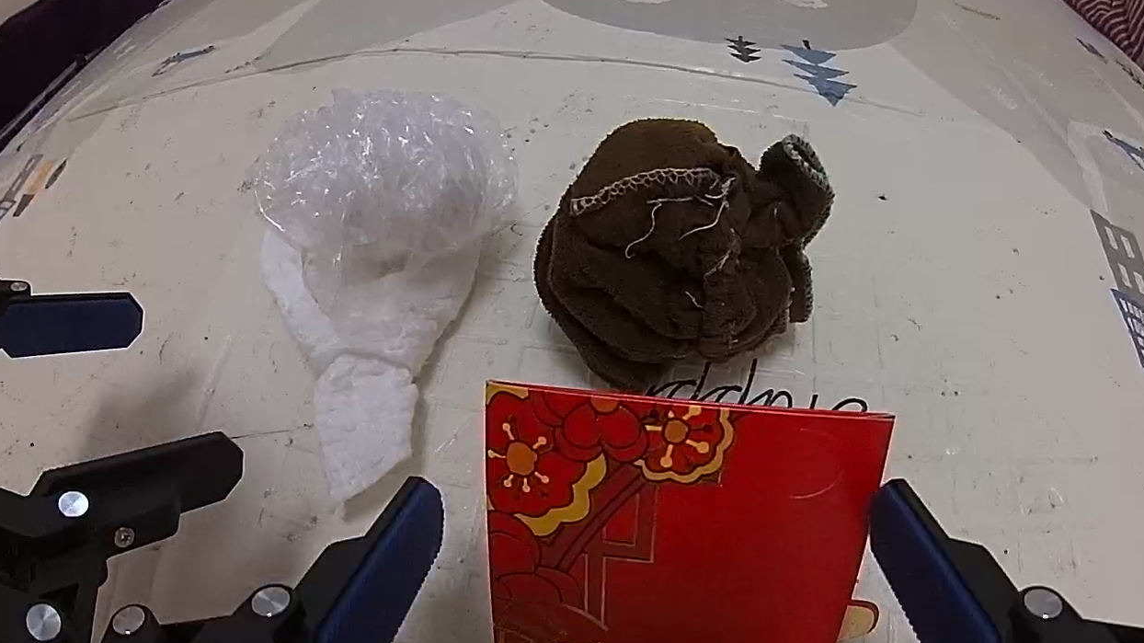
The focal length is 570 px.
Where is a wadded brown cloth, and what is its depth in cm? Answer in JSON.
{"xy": [669, 253], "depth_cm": 13.3}
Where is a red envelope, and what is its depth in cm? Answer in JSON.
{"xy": [674, 552], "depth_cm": 11.5}
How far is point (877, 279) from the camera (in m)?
0.20
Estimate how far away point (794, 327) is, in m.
0.19
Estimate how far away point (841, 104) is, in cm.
26.6
